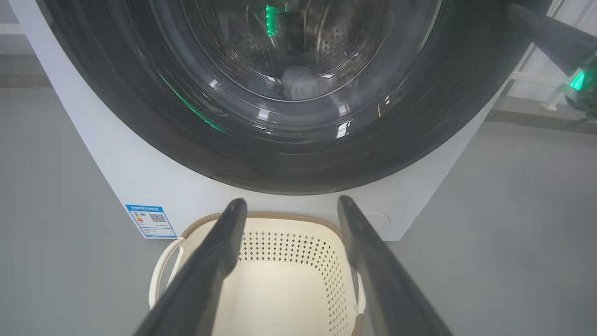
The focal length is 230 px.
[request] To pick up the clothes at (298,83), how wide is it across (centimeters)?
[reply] My estimate is 4.4 cm.
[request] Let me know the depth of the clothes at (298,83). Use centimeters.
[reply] The depth is 30.7 cm.
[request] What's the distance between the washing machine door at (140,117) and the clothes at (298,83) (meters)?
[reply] Best guess: 0.198 m.
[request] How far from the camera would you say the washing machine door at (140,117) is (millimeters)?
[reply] Looks like 262 mm.
